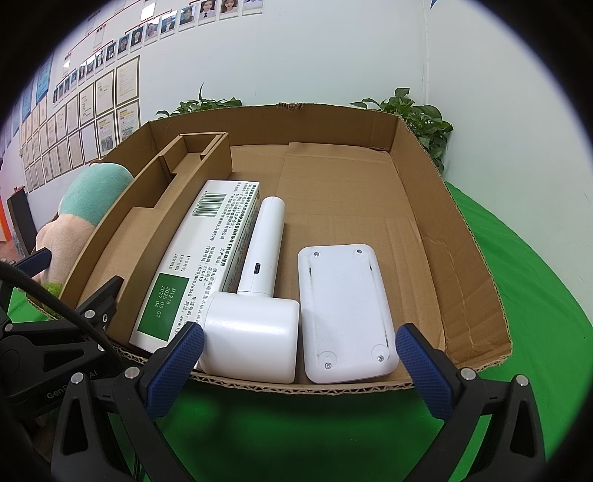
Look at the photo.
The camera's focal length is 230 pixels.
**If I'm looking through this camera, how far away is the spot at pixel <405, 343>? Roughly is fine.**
0.09 metres

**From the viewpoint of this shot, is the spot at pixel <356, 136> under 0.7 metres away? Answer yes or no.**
yes

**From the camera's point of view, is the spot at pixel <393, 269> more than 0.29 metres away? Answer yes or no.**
no

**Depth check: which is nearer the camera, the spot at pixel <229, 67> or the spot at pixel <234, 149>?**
the spot at pixel <234, 149>

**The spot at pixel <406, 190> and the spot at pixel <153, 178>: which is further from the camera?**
the spot at pixel <406, 190>

